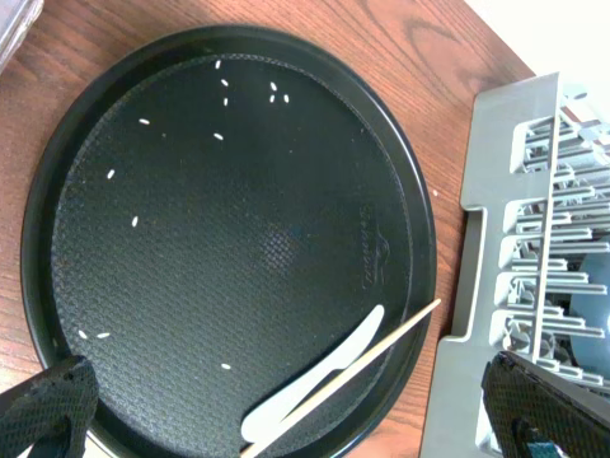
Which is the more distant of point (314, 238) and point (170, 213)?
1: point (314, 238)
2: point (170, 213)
1

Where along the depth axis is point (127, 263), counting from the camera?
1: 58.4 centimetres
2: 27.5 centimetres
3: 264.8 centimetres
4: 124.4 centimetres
2

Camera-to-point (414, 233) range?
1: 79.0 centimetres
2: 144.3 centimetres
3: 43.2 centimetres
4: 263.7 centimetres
3

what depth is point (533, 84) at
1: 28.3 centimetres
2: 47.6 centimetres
2

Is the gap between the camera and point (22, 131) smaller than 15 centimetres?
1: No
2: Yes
1

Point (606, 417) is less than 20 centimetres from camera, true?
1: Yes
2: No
1

